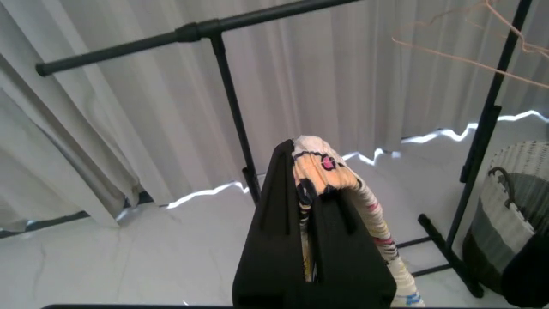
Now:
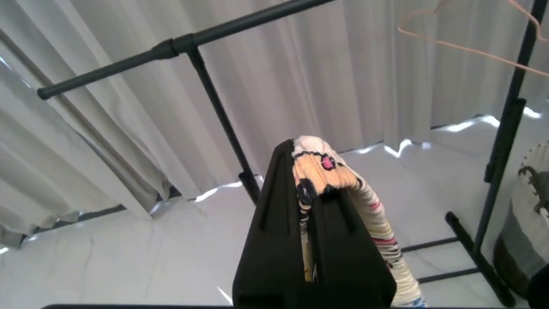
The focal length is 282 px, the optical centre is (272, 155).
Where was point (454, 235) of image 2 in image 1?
[427, 235]
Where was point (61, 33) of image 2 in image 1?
[32, 15]
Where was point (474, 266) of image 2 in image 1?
[446, 262]
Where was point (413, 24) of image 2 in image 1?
[391, 40]
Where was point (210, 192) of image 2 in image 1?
[184, 199]
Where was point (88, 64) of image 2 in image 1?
[62, 53]
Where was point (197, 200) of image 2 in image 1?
[170, 206]
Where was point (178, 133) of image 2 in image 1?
[155, 134]
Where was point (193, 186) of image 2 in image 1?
[167, 191]
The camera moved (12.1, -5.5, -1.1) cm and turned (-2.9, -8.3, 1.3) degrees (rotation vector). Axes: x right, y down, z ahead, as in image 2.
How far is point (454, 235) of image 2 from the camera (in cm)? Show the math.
Same point in image 1: (427, 235)
Lens distortion: small
With the camera's turn undone = (427, 235) rotated by (2.9, 8.3, -1.3) degrees = (484, 222)
Disparity in x = 484 − 454 = 30 px
Pixels from centre = 484 − 272 = 212 px
Depth = (focal length × move right − pixels from centre × move ahead) ÷ disparity = (282 × 12.1 − 212 × (-1.1)) ÷ 30 = (3412.2 − (-233.2)) ÷ 30 = 3645.4 ÷ 30 = 121.5 cm
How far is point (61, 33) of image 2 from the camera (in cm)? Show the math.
Same point in image 1: (32, 15)
Lens distortion: small
With the camera's turn undone = (32, 15) rotated by (2.9, 8.3, -1.3) degrees = (88, 17)
Disparity in x = 88 − 61 = 27 px
Pixels from centre = 88 − 272 = -184 px
Depth = (focal length × move right − pixels from centre × move ahead) ÷ disparity = (282 × 12.1 − (-184) × (-1.1)) ÷ 27 = (3412.2 − 202.4) ÷ 27 = 3209.8 ÷ 27 = 118.9 cm
